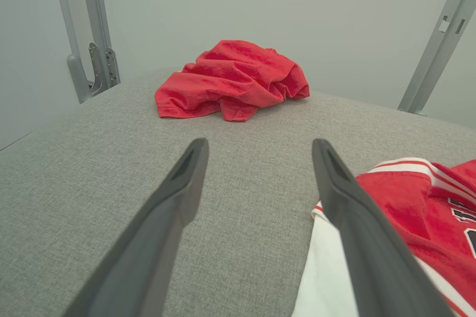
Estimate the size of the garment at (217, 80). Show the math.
Physical size ≈ 20.4 cm
Edge pixels: (165, 80), (306, 80)
Size in the image = 306 − 165 = 141 px
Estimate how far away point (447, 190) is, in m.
0.239
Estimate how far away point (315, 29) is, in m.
0.701
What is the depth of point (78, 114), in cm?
34.2
